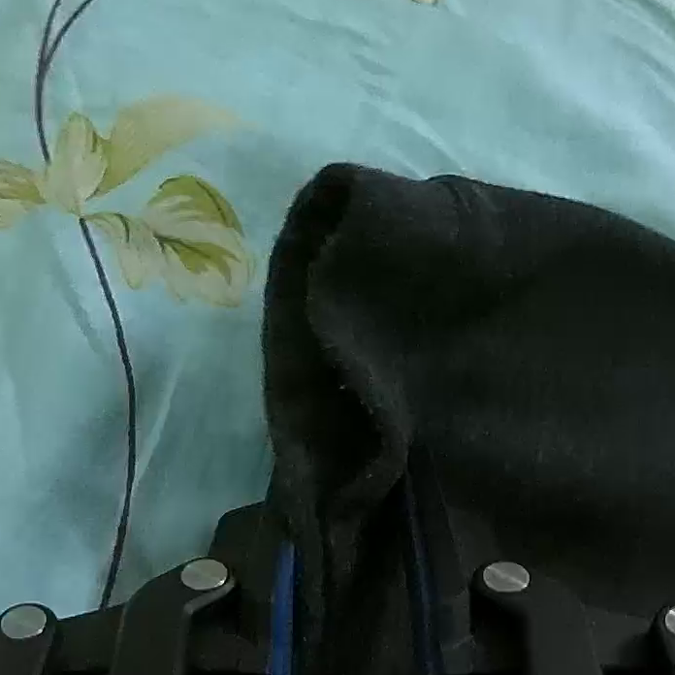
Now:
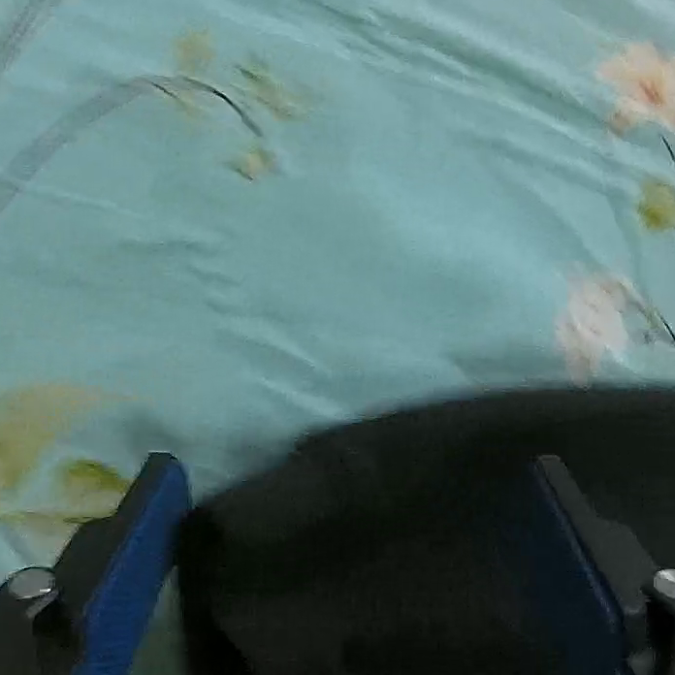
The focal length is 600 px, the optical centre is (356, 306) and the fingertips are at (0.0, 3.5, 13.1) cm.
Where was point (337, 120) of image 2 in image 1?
out of view
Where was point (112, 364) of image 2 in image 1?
[253, 101]
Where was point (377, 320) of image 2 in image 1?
[525, 149]
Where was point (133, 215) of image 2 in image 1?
out of view
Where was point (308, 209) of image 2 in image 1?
[468, 40]
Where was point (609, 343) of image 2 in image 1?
out of view
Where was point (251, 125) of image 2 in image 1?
out of view
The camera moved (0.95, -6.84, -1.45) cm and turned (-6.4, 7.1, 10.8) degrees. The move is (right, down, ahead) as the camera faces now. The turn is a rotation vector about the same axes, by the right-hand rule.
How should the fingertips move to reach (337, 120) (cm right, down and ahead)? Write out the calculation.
Same point in image 1: out of view, so can't triangulate
Depth by eye ≈ 16.8 cm
Right of the camera ≈ -0.5 cm
Down from the camera ≈ -5.4 cm
Offset = (right, down, depth) - fingertips = (-0.5, -5.4, 16.8) - (0.0, 3.5, 13.1) = (-0.5, -8.9, 3.7) cm
Between the fingers? no
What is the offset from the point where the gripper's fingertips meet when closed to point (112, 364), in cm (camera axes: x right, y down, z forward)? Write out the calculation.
Same point in image 1: (253, 101)
Lens distortion: significant, but it mostly cancels in the depth
Corrected for the turn = (253, 101) rotated by (6.4, -7.1, -10.8) degrees = (121, 47)
Parallax in y = 47 - 364 = -317 px
Pixels from centre = 47 - 306 = -259 px
Depth = (focal length · move down - pixels from centre · move ahead) / parallax = (600 · (-6.84) - (-259) · (-1.45)) / (-317) = (-4104 - 375.55) / (-317) = -4479.55 / (-317) = 14.1 cm
Right of the camera ≈ -6.1 cm
Down from the camera ≈ 1.4 cm
Offset = (right, down, depth) - fingertips = (-6.1, 1.4, 14.1) - (0.0, 3.5, 13.1) = (-6.1, -2.1, 1.0) cm
Between the fingers? no
